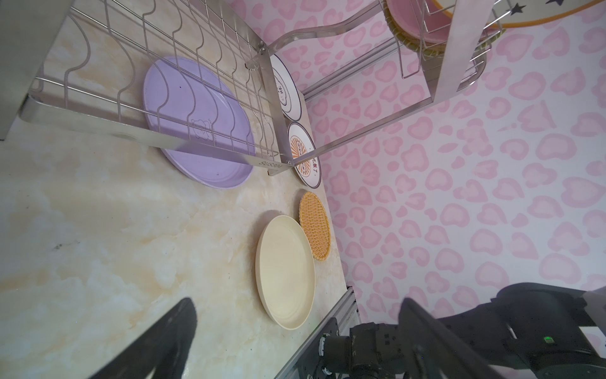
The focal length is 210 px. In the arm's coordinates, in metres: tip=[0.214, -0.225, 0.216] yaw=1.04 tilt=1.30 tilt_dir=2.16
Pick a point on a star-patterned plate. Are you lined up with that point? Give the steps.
Star-patterned plate: pixel (531, 12)
Going straight down, the gripper lands at: (92, 327)
Gap right in the picture ≈ 0.121 m
Gap up in the picture ≈ 0.259 m
Picture right, in the arm's axes = (cos(yaw), sin(yaw)) = (cos(1.04), sin(1.04)) = (0.506, 0.862)
Picture up, in the arm's axes = (-sin(yaw), cos(yaw)) = (-0.862, 0.506)
Move = gap right × picture right + gap up × picture up = 0.121 × (0.506, 0.862) + 0.259 × (-0.862, 0.506) = (-0.162, 0.235) m
Target = tip + move = (0.214, -0.225) + (-0.162, 0.235) = (0.052, 0.010) m
Length of the move = √((-0.162)² + 0.235²) = 0.285 m
Lined up (within 0.02 m)? 0.285 ≥ 0.02, so no
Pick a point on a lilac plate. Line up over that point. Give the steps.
Lilac plate: pixel (226, 109)
Going straight down, the gripper lands at: (92, 327)
Gap right in the picture ≈ 0.057 m
Gap up in the picture ≈ 0.320 m
Picture right, in the arm's axes = (cos(yaw), sin(yaw)) = (cos(1.04), sin(1.04)) = (0.506, 0.862)
Picture up, in the arm's axes = (-sin(yaw), cos(yaw)) = (-0.862, 0.506)
Move = gap right × picture right + gap up × picture up = 0.057 × (0.506, 0.862) + 0.320 × (-0.862, 0.506) = (-0.247, 0.211) m
Target = tip + move = (0.214, -0.225) + (-0.247, 0.211) = (-0.033, -0.014) m
Length of the move = √((-0.247)² + 0.211²) = 0.325 m
Lined up already (within 0.02 m)? 0.325 ≥ 0.02, so no
